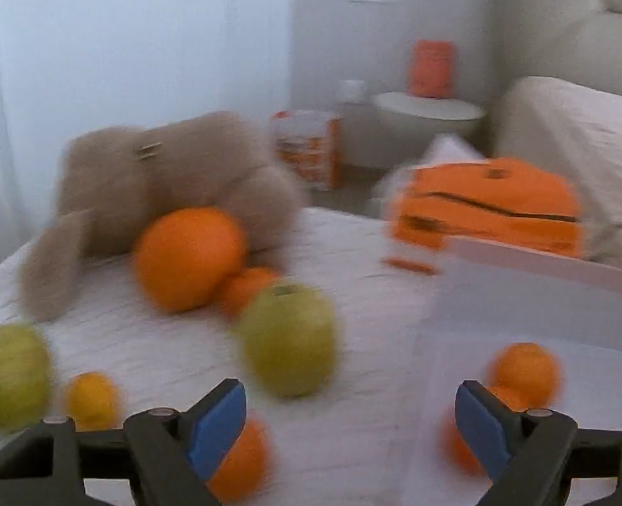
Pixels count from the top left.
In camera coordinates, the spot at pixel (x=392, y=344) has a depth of 31.2cm.
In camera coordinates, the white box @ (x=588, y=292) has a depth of 27.5cm.
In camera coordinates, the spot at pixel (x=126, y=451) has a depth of 8.0cm.
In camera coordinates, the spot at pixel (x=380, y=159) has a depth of 172.7cm.
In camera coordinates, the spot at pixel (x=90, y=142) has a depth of 34.7cm.
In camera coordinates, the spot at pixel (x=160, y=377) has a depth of 28.4cm.
